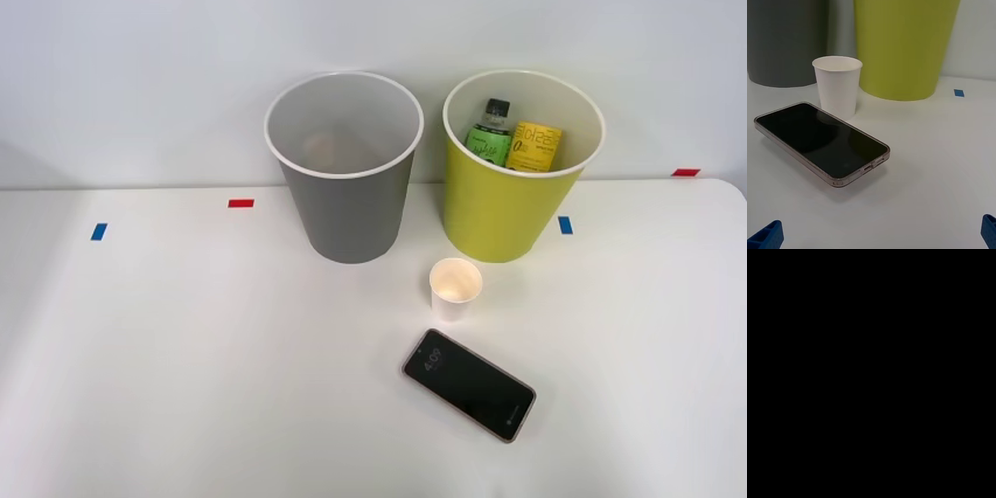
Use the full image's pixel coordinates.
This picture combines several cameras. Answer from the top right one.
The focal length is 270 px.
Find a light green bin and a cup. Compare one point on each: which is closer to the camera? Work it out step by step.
Light green bin: at (904, 24), depth ≈ 41.6 cm
Cup: at (837, 85), depth ≈ 37.4 cm
Depths: 37.4 < 41.6
Answer: cup
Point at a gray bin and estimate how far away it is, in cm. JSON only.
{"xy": [781, 17], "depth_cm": 43.9}
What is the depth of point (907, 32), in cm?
42.4
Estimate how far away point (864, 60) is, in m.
0.48
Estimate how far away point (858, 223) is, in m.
0.25
